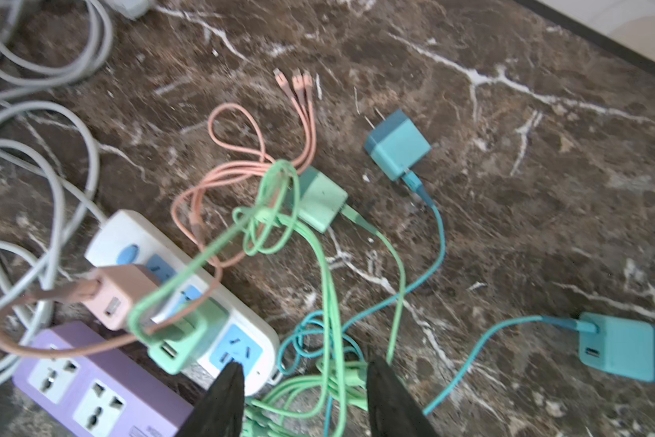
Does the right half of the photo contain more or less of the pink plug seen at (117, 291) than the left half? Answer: Less
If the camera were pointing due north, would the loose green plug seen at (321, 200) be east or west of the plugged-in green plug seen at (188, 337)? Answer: East
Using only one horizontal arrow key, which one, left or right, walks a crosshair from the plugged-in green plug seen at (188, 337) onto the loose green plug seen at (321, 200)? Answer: Right
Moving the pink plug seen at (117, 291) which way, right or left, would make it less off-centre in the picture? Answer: Right
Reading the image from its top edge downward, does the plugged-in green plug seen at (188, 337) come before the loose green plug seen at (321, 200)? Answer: No
